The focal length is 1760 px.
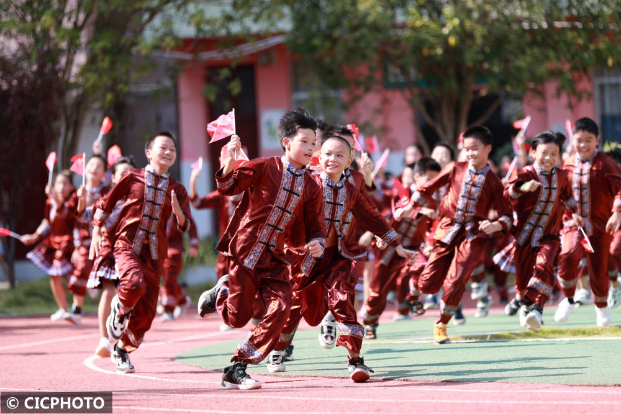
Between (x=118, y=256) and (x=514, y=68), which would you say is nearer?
(x=118, y=256)

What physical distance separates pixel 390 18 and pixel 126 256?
59.0 feet

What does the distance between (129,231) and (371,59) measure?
17919 mm

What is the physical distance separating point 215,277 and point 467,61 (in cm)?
588

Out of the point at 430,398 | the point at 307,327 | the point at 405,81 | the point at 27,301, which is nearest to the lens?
the point at 430,398

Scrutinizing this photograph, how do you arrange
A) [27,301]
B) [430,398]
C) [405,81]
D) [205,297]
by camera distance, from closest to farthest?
[430,398]
[205,297]
[27,301]
[405,81]

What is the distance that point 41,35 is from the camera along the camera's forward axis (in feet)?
98.8

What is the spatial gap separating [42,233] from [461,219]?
375 inches

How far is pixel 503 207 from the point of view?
14758 mm

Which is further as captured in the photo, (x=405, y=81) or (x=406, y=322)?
(x=405, y=81)

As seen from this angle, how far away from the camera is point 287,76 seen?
38.2 m

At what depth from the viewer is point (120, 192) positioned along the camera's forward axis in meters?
13.9

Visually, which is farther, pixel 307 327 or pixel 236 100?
pixel 236 100

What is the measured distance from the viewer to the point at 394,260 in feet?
55.6

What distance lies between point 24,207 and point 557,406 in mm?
26611

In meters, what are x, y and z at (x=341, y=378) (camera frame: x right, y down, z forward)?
(0.22, 1.18, 12.09)

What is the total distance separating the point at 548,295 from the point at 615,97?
22917 mm

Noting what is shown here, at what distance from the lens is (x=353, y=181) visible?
13.5 metres

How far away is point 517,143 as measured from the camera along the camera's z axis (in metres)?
20.4

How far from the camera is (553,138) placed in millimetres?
15227

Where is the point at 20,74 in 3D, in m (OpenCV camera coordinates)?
(-4.90, -2.23, 29.73)

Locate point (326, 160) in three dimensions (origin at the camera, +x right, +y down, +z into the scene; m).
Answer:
(0.11, -0.33, 12.57)

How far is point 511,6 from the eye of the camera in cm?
3077
